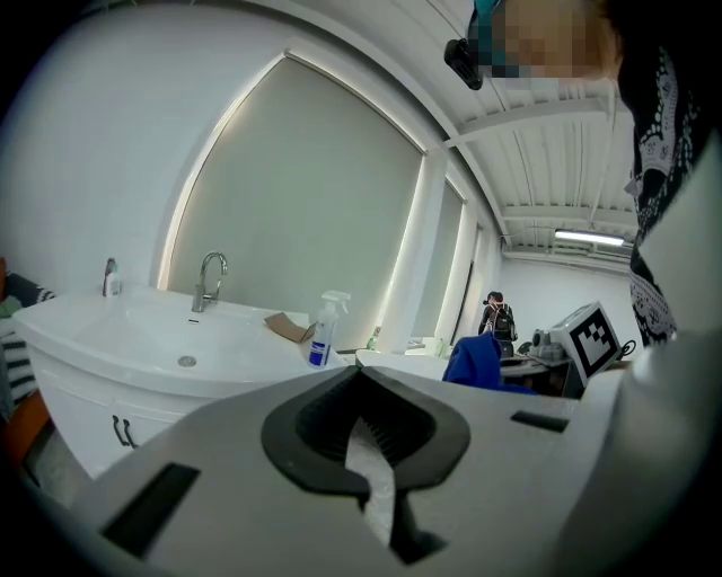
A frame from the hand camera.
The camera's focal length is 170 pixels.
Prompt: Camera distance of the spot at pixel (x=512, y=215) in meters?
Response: 2.2 m

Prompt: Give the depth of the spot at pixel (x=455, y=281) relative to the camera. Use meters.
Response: 2.2 m

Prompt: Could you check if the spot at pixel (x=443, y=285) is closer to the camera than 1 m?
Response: No

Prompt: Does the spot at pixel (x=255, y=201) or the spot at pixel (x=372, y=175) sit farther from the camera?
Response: The spot at pixel (x=372, y=175)

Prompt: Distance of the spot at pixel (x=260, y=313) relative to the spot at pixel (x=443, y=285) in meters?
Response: 2.1 m

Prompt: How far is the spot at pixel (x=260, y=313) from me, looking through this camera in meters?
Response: 0.7 m

